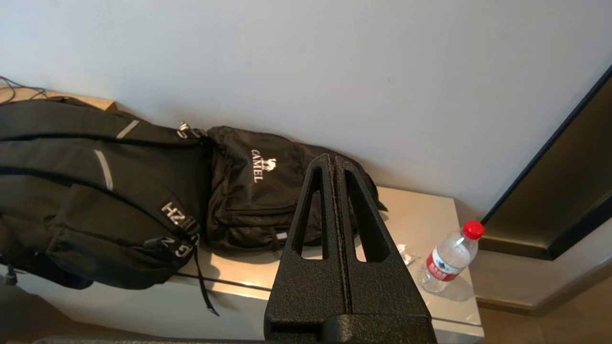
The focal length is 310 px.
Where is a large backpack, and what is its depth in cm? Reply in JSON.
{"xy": [105, 173], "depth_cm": 48.6}
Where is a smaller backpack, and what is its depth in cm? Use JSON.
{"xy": [260, 161], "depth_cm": 67.2}
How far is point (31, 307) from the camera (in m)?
0.98
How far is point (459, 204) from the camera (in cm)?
85.5
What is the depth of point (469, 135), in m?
0.69
